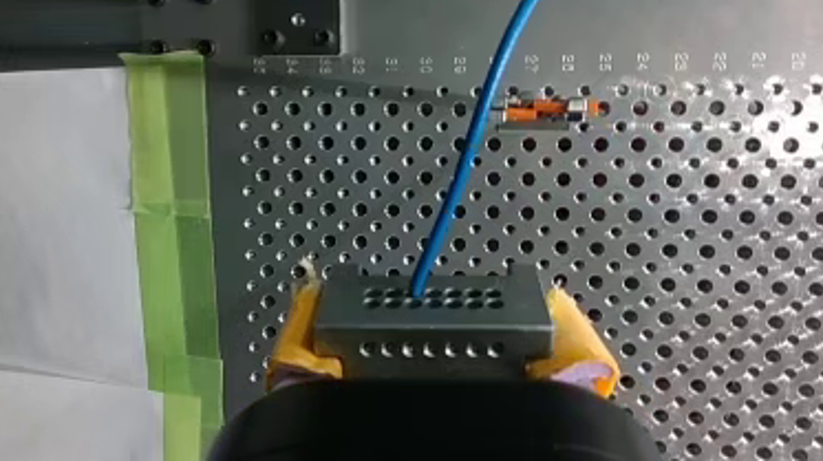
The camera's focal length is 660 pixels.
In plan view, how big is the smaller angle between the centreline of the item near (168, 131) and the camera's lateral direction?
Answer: 89°
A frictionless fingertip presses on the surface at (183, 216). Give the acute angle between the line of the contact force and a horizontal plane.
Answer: 90°
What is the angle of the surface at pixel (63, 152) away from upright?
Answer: 89°
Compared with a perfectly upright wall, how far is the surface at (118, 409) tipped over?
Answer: 87°
